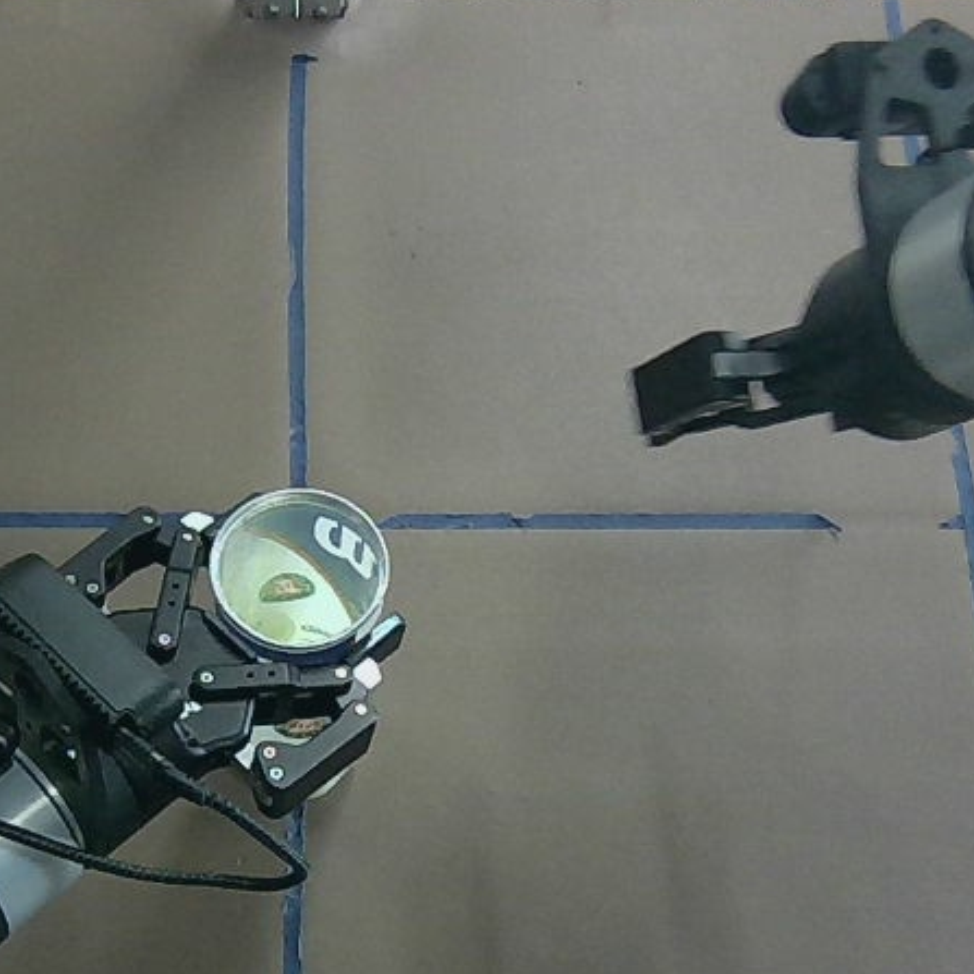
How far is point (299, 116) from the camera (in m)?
1.001
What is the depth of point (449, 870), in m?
0.823
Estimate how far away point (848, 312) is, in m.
0.545
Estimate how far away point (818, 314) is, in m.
0.565
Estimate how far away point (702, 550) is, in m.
0.893
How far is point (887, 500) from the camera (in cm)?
90.3
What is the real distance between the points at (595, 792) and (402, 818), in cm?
10.8
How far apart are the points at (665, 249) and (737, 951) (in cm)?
45.1
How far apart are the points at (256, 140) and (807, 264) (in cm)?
36.3
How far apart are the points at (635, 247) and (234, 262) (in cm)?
25.6
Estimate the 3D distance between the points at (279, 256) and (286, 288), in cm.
2.8
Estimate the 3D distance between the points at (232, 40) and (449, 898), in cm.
60.1
